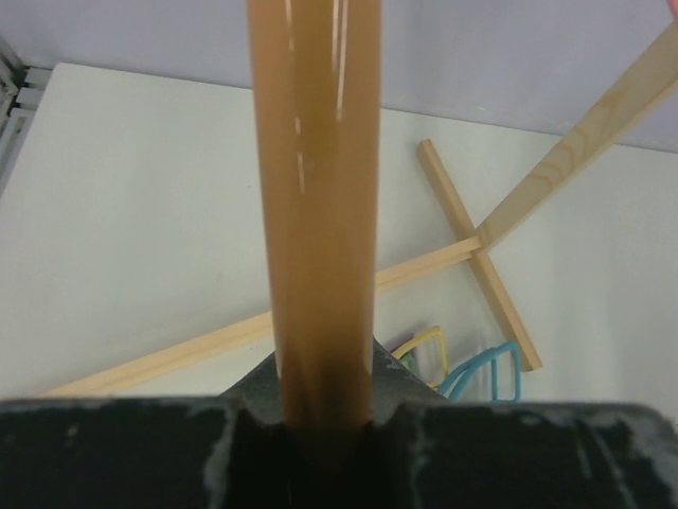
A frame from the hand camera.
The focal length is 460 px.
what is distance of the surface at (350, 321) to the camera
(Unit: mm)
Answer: Roughly 62 millimeters
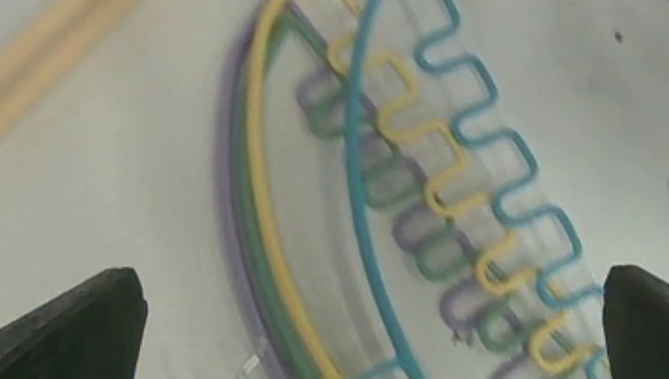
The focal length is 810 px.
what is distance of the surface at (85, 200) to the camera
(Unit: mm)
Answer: Roughly 417 millimeters
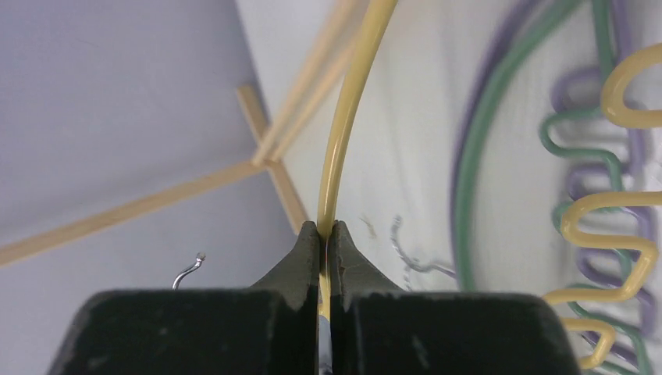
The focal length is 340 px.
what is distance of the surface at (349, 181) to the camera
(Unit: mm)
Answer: Roughly 393 millimeters
